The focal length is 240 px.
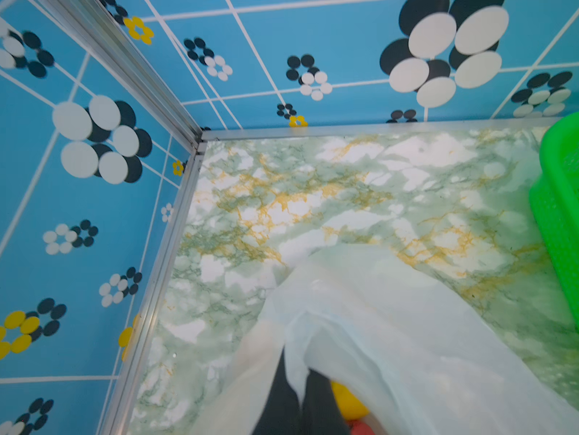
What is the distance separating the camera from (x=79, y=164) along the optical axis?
1.131 feet

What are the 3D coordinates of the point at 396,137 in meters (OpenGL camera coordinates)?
(0.182, 0.127, -0.396)

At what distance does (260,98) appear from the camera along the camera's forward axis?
0.429 metres

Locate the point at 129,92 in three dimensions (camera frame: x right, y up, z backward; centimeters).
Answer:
(-26.6, 19.5, -40.2)

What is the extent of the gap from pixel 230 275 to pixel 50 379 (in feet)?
0.805

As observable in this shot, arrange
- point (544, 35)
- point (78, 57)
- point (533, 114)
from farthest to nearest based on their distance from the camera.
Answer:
point (533, 114)
point (78, 57)
point (544, 35)

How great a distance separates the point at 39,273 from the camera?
315mm

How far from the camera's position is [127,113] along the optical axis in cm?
40.3

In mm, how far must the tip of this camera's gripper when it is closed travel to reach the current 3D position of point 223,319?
305

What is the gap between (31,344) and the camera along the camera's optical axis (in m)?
0.314

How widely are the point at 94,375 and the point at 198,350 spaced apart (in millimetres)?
169

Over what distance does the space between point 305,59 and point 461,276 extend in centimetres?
35.6

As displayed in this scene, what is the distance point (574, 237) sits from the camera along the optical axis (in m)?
0.223

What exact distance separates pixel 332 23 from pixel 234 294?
379mm

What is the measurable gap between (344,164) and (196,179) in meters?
0.282

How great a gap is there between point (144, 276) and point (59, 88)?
29.6 centimetres

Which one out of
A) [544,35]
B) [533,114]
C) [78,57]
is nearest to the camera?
[544,35]

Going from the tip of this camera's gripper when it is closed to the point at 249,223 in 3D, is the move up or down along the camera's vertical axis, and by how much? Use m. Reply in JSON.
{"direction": "up", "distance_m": 0.037}

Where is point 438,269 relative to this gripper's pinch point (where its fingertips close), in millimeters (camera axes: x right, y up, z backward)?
(197, -19, -225)

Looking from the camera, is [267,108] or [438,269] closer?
[438,269]

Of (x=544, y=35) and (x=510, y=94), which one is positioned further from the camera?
(x=510, y=94)

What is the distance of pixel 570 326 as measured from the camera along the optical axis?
0.270 metres

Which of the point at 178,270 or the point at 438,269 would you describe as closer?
the point at 438,269

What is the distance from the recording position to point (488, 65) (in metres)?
0.316

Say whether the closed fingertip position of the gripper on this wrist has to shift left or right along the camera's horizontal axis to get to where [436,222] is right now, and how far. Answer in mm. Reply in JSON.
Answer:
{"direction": "right", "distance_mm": 207}

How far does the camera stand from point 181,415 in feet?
1.125

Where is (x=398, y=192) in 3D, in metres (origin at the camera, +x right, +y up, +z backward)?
(0.169, 0.037, -0.367)
